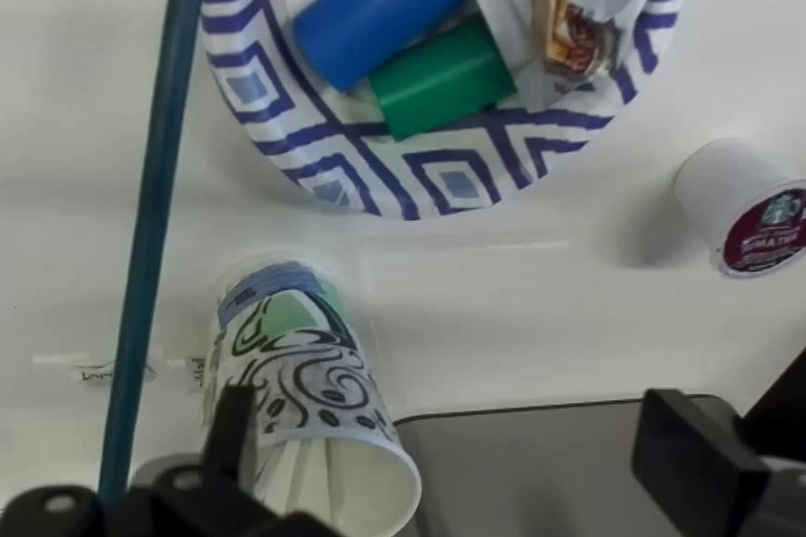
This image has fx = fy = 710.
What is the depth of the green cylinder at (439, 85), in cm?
23.9
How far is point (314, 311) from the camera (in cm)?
28.4
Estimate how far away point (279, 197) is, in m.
0.293
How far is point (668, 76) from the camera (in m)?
0.275
